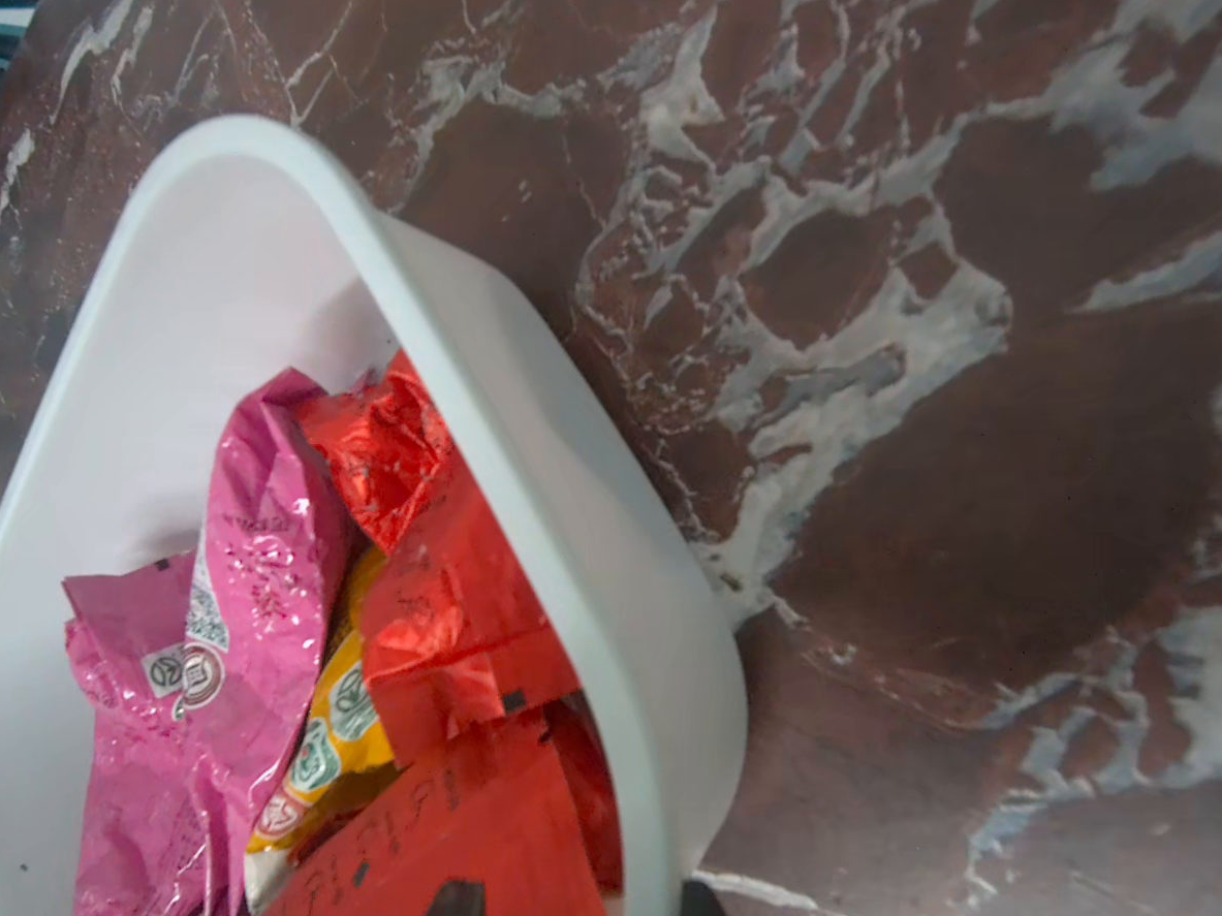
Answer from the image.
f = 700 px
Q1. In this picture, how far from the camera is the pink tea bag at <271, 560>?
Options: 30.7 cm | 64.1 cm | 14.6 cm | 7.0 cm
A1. 14.6 cm

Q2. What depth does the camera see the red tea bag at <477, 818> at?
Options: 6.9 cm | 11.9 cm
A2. 11.9 cm

